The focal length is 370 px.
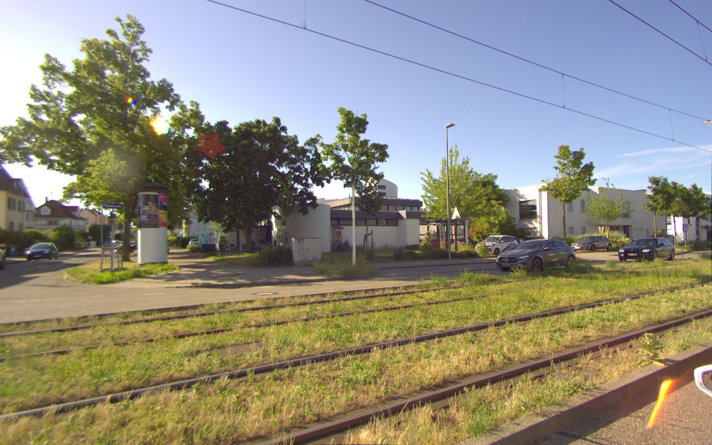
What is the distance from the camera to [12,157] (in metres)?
18.6

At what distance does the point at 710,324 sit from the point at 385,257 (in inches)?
633

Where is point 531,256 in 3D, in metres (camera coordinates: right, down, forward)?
(7.72, 1.35, 16.29)

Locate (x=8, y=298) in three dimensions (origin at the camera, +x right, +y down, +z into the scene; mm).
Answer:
(-9404, 1882, 9796)

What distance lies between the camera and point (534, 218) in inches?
1780

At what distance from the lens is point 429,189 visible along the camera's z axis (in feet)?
89.7

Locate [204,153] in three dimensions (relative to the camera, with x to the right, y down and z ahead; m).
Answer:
(-8.97, -4.02, 21.29)

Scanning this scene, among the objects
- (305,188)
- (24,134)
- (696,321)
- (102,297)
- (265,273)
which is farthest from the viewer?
(305,188)

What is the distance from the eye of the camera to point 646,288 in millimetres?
9373

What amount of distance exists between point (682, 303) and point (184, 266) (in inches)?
716

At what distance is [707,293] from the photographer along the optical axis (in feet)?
26.1

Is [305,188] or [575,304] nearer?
[575,304]

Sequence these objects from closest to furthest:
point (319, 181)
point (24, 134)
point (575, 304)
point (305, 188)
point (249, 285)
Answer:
point (575, 304)
point (249, 285)
point (24, 134)
point (319, 181)
point (305, 188)

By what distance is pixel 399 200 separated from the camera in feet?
157

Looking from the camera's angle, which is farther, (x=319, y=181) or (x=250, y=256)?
(x=319, y=181)

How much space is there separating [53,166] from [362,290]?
79.8ft

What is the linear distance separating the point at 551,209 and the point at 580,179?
22.4m

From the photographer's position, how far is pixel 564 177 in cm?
2341

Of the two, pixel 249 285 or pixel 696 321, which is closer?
pixel 696 321

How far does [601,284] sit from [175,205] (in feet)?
120

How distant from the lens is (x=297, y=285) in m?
12.2

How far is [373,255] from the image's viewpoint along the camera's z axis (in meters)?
21.9

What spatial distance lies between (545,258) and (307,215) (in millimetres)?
17785
